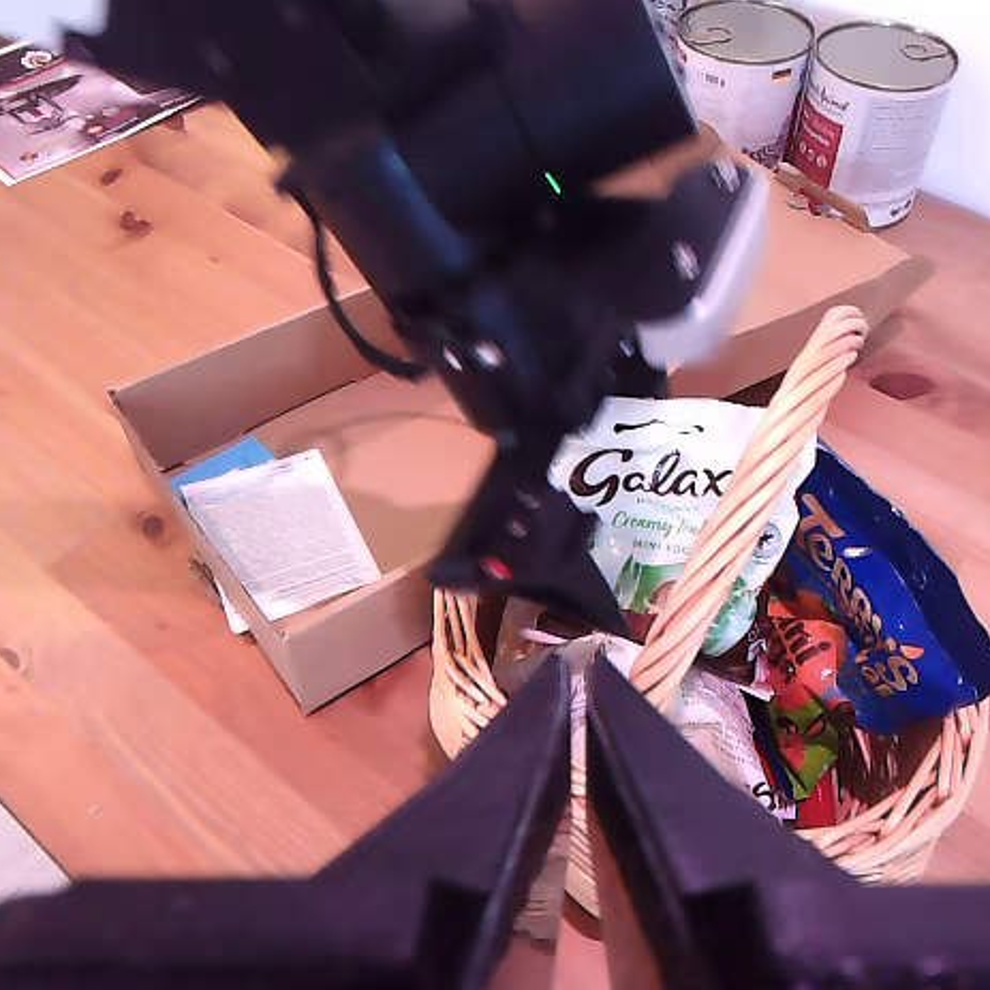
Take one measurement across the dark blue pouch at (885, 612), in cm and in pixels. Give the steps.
Real size ~ 9.8 cm
Edge pixels: (807, 480), (944, 712)
Apparent size = sqrt((944 - 807)**2 + (712 - 480)**2) = 269 px
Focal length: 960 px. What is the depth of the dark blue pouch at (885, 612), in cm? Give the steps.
Depth = focal length * real size / apparent size = 960 * 9.8 / 269 = 35.0 cm
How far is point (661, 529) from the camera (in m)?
0.394
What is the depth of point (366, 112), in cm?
24.8
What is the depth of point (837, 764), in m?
0.401
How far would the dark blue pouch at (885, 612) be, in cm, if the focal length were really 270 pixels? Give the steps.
Depth = focal length * real size / apparent size = 270 * 9.8 / 269 = 9.8 cm
